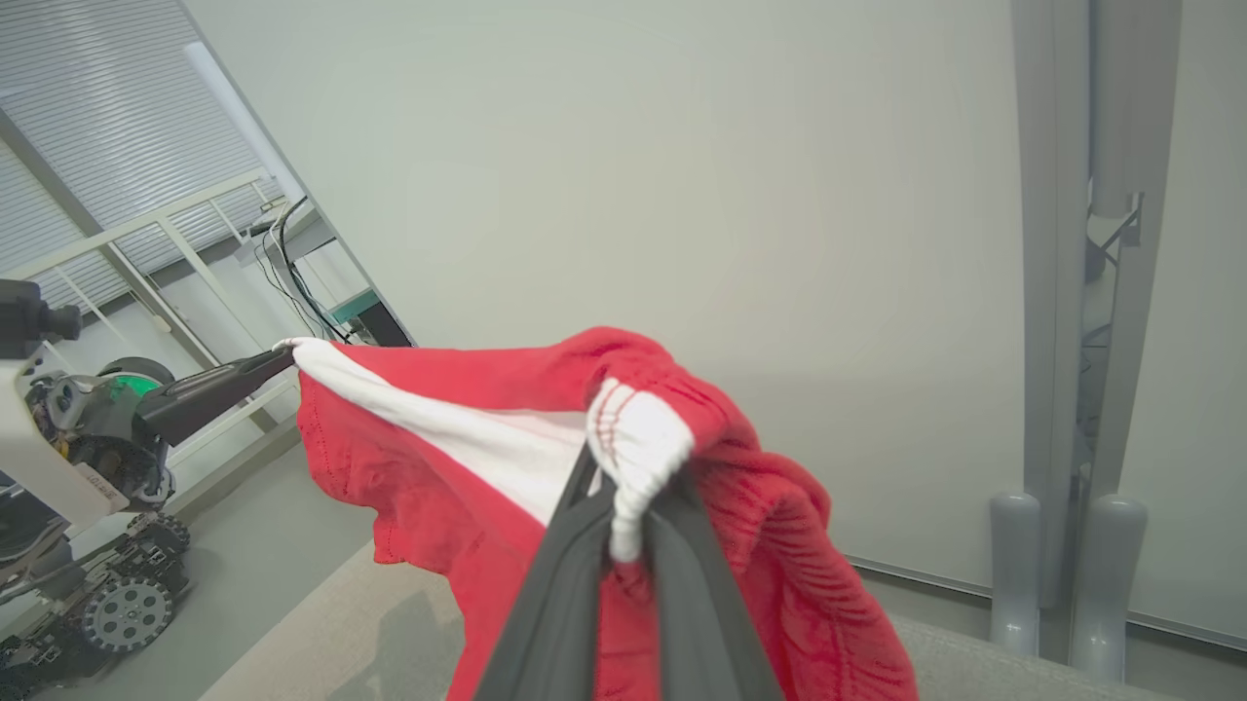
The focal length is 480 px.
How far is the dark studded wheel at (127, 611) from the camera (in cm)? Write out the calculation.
Real size ≈ 18.3 cm
Endpoints: (127, 577), (127, 651)
Size in the image = 651 - 577 = 74 px
Distance from the camera = focal length * real size / size in the image = 480 * 18.3 / 74 = 118.7 cm
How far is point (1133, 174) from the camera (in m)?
0.268
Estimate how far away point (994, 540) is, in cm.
45.5
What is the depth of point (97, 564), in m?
1.223
